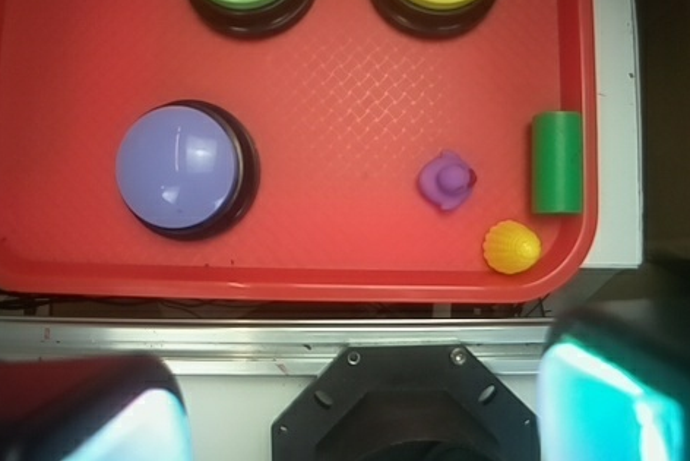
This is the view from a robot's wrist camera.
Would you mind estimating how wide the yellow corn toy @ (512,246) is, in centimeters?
3.5 centimeters

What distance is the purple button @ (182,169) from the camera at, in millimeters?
274 millimeters

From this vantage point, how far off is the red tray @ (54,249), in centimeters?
29.9 centimeters

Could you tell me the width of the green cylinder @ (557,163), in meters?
0.029 meters

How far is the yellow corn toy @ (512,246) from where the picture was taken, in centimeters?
28.8 centimeters

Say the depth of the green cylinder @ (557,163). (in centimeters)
28.5 centimeters

